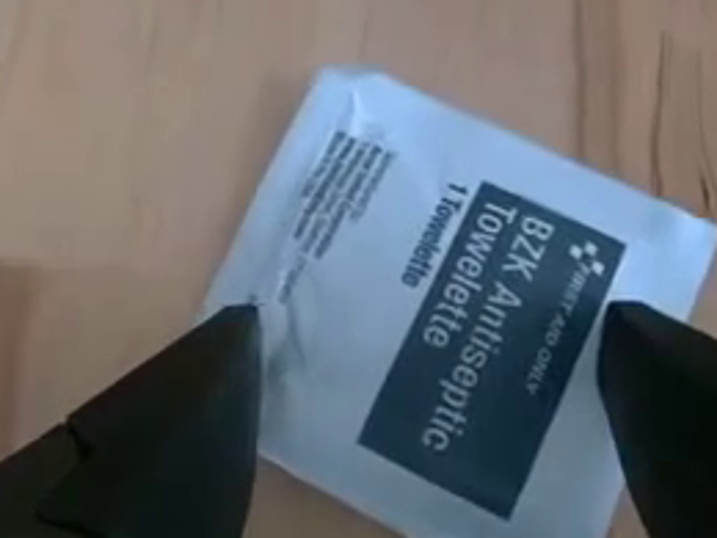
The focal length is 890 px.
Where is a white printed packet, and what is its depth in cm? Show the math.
Position in the image: (439, 249)
Edges: (366, 511), (532, 144)
Size in pixels = sqrt((532 - 366)^2 + (511 - 144)^2) = 403 px
Actual size ≈ 5.0 cm
Depth = focal length * actual size / size in pixels = 890 * 5.0 / 403 = 11.0 cm
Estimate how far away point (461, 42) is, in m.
0.13
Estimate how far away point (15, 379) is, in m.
0.11
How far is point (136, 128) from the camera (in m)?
0.12
